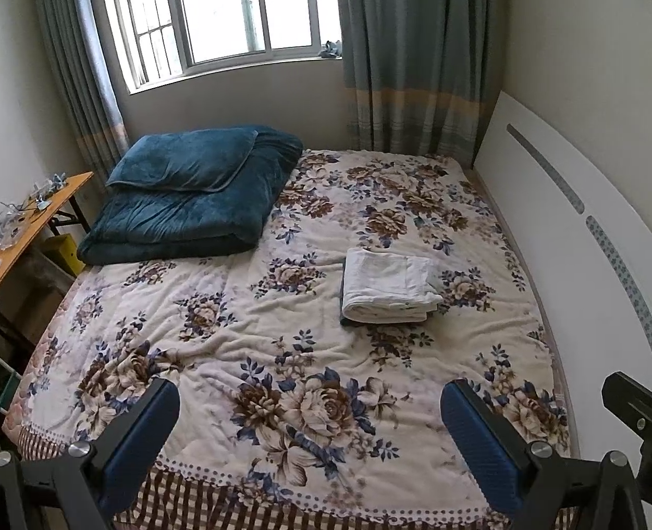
does the folded white pants at 389,286 exceed 0.4m in distance from the camera
=> yes
does the bed at 222,328 exceed 0.6m in distance from the camera
=> yes
does the surface at 241,355 exceed 1m in distance from the camera
=> no
does the surface at 524,232 exceed 2m in distance from the camera
=> no
does the surface at 123,331 exceed 0.5m in distance from the camera
=> yes
